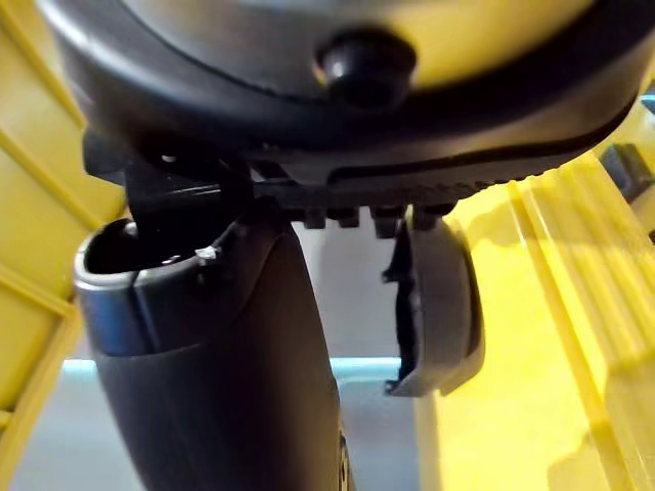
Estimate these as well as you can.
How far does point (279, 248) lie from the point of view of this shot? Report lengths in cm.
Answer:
6.8 cm.
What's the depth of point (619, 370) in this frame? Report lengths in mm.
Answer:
90 mm.
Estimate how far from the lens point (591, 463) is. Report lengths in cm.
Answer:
8.7 cm.
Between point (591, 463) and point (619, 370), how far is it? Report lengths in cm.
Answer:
2.8 cm.
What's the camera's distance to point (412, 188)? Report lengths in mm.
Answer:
76 mm.
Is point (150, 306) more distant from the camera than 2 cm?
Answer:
Yes.
